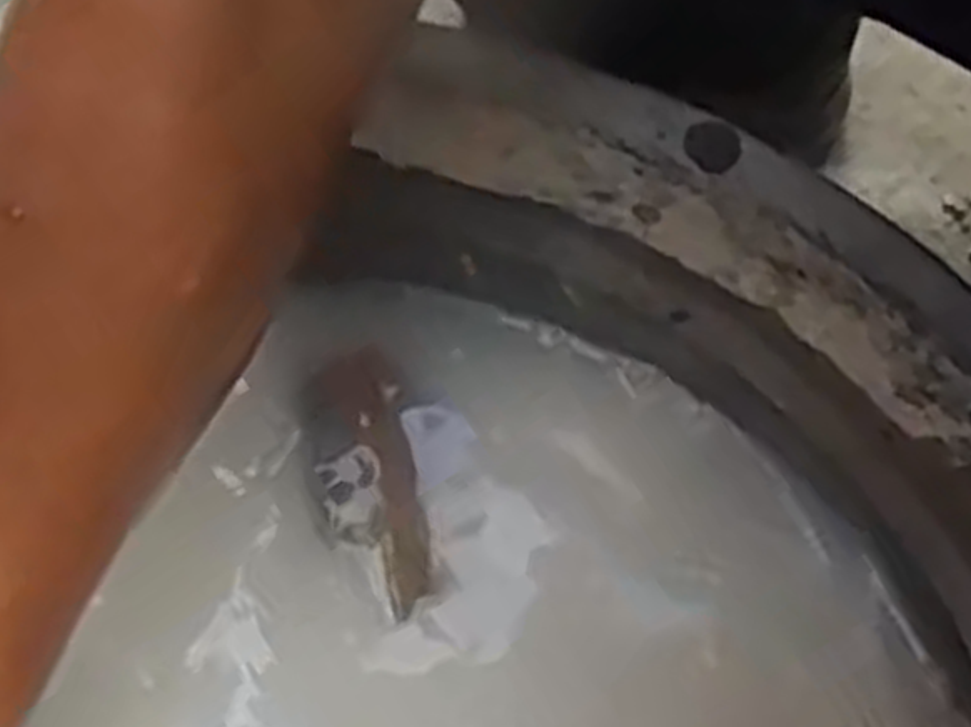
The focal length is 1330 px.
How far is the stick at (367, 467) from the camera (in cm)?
47.5
